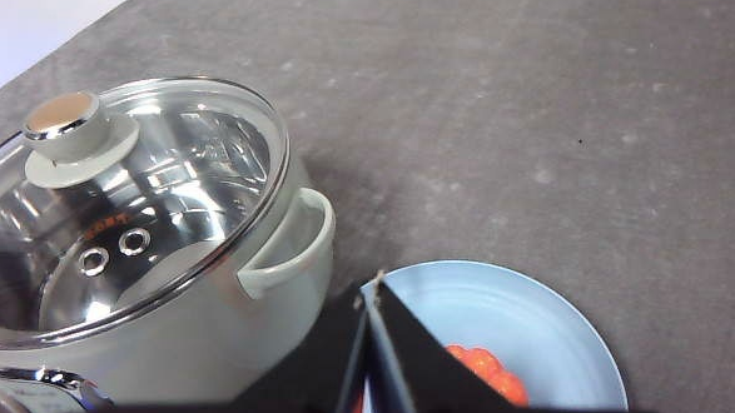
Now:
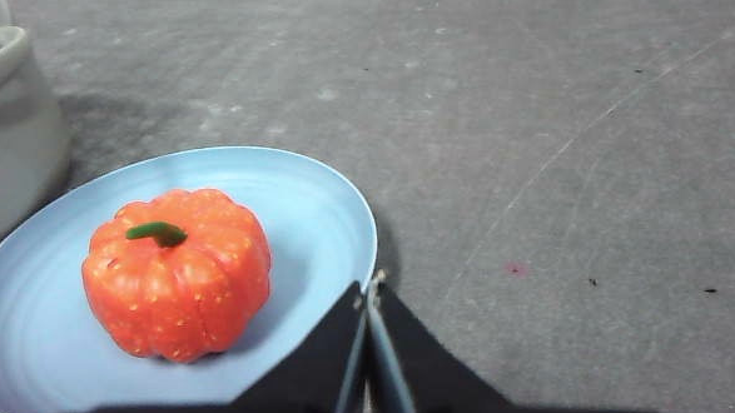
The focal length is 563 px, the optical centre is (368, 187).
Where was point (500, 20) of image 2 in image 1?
[727, 76]
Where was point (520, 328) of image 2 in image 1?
out of view
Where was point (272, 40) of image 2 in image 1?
[477, 91]
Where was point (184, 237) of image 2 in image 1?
hidden
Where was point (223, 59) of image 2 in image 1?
[433, 115]
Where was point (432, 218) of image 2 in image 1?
[669, 361]
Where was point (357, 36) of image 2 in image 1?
[566, 91]
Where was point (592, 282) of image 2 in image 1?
out of view
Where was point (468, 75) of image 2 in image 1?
[696, 162]
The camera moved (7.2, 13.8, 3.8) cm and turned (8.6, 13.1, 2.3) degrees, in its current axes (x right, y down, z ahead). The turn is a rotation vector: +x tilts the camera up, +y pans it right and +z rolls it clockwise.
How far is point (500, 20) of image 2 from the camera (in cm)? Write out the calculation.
Same point in image 1: (727, 76)
Lens distortion: small
Corrected for the turn = (727, 76) rotated by (-8.6, -13.1, -2.3) degrees = (559, 159)
Parallax in y = 159 - 20 = 139 px
Pixels from centre = 159 - 187 = -28 px
Depth = (focal length × move down - pixels from centre × move ahead) / parallax = (563 × 13.8 - (-28) × 3.8) / 139 = (7769.4 - (-106.4)) / 139 = 7875.8 / 139 = 56.7 cm
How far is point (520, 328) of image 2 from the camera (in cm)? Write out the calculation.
Same point in image 1: out of view, so can't triangulate
Depth ≈ 25.9 cm
